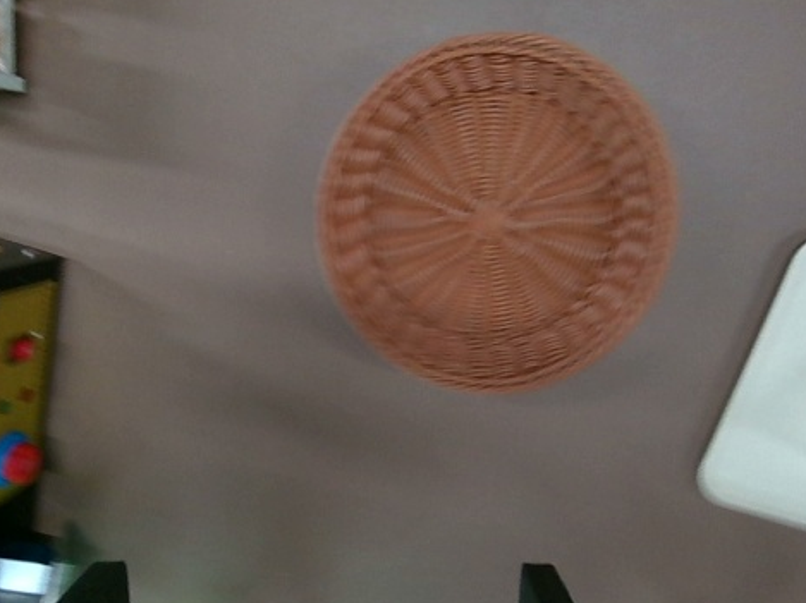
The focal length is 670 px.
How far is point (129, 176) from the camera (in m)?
0.646
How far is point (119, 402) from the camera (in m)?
0.717
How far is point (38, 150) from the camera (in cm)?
65.3
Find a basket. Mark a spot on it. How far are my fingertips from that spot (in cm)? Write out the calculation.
Where the fingertips would meet: at (329, 574), depth ≈ 16.3 cm
Basket: at (499, 196), depth ≈ 59.0 cm
Forward = object depth − fingertip depth = 59.0 − 16.3 = 42.7 cm
Right of the fingertips ≈ 11.8 cm
Down from the fingertips ≈ -19.8 cm
Straight-line distance = √(forward² + right² + down²) = √(42.7² + 11.8² + (-19.8)²) = 48.5 cm
